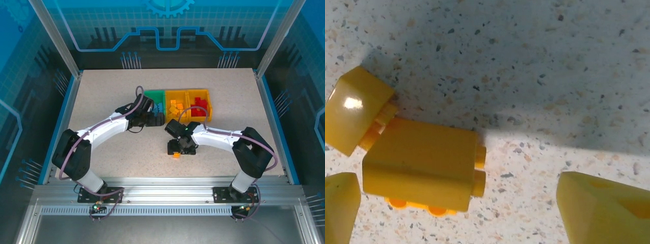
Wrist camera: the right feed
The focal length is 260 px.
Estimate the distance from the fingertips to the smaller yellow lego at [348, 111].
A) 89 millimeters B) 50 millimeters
B

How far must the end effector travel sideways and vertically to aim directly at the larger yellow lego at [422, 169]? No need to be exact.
Left by 12 millimeters, then up by 9 millimeters.

